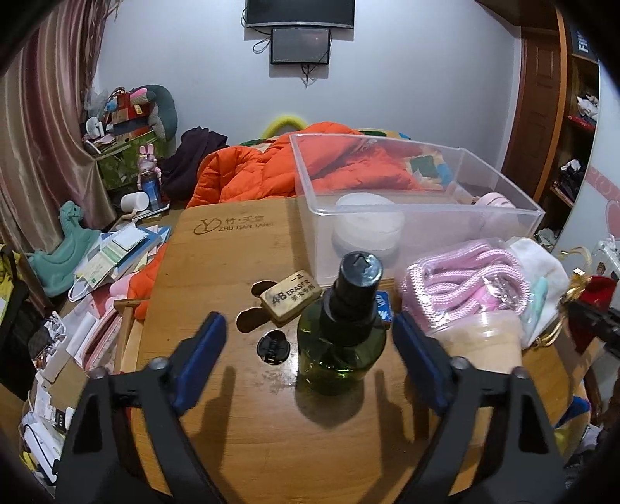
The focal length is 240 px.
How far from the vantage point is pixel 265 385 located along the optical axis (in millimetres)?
125

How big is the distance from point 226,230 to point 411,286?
0.178 metres

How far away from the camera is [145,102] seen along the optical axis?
3.641 feet

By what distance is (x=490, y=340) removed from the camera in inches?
3.20

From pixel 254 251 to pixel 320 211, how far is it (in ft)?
0.327

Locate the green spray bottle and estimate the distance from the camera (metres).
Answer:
(341, 333), 0.082 metres

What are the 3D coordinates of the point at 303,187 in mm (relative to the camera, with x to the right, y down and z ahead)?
(-4, -40, 147)

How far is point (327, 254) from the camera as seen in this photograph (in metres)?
0.156

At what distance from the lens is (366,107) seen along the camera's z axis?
5.057 ft

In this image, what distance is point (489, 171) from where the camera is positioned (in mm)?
232

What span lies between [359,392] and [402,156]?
0.877ft

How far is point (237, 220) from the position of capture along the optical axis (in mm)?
241

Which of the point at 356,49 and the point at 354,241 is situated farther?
the point at 356,49

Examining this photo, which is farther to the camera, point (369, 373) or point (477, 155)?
point (477, 155)

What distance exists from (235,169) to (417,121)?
181.2 cm

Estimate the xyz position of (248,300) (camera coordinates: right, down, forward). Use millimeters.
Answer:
(-45, 37, 171)

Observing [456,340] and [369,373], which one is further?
[369,373]

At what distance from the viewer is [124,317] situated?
281mm
